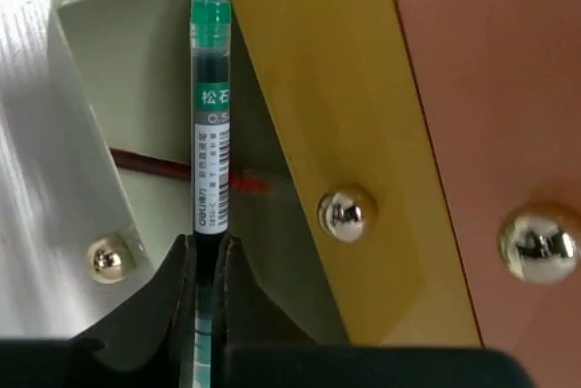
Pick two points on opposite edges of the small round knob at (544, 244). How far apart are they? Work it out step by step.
True span ≈ 2.1 cm
Edge pixels: (544, 205), (544, 282)
Apparent span = 282 - 205 = 77 px
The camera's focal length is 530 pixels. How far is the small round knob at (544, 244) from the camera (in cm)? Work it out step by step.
Depth = focal length × true span / apparent span = 530 × 2.1 / 77 = 14.5 cm
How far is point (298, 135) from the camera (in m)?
0.217
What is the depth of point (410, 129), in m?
0.169
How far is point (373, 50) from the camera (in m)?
0.166
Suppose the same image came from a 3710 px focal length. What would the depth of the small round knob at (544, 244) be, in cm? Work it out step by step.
Depth = focal length × true span / apparent span = 3710 × 2.1 / 77 = 101.2 cm
